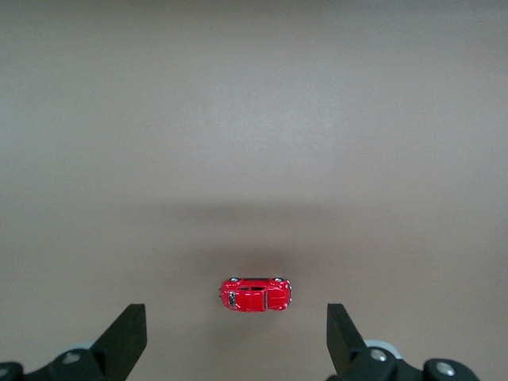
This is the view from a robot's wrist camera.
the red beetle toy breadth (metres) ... 0.05
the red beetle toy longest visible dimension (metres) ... 0.10
